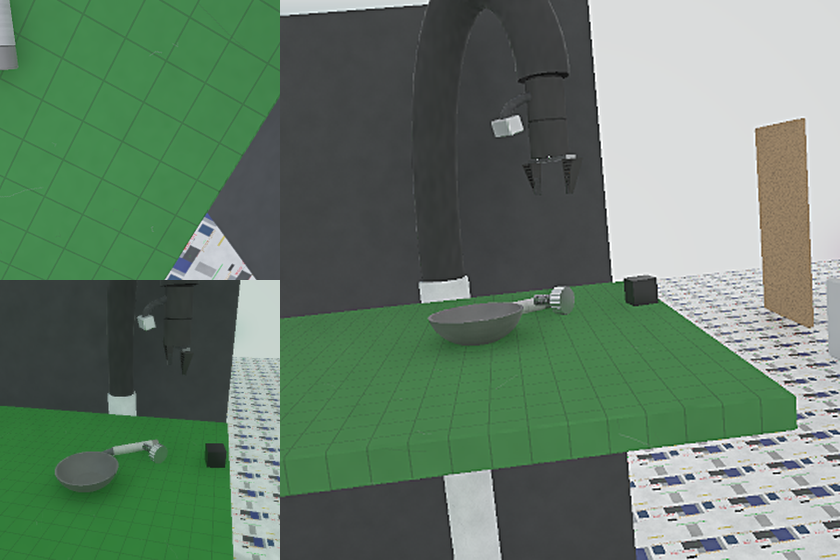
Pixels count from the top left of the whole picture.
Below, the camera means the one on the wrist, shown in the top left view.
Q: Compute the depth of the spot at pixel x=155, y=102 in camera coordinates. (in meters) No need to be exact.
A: 0.25 meters.
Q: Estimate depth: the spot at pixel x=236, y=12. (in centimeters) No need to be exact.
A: 25 centimeters.
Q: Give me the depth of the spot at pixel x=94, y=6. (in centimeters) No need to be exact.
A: 24 centimeters.
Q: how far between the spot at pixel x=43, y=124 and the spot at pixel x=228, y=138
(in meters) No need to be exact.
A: 0.13 meters.
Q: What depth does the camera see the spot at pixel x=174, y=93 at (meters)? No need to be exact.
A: 0.25 meters.
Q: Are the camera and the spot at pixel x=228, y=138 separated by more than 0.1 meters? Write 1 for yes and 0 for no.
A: 1
